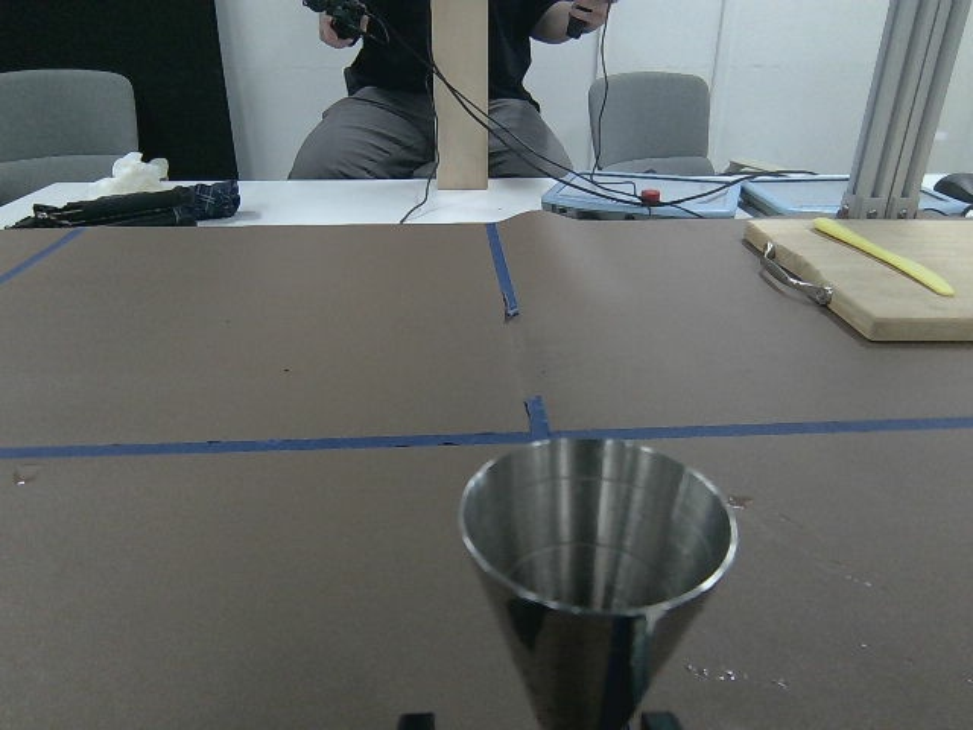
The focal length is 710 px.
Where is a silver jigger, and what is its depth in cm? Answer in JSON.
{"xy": [599, 540], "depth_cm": 14.8}
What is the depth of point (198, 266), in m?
0.60
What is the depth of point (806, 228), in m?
0.63
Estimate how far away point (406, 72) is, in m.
1.55
